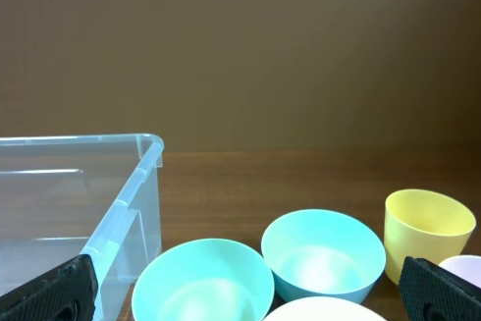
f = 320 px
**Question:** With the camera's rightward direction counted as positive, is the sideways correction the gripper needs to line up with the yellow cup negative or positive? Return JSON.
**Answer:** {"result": "positive"}

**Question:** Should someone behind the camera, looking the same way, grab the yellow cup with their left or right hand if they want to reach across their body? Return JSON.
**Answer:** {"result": "left"}

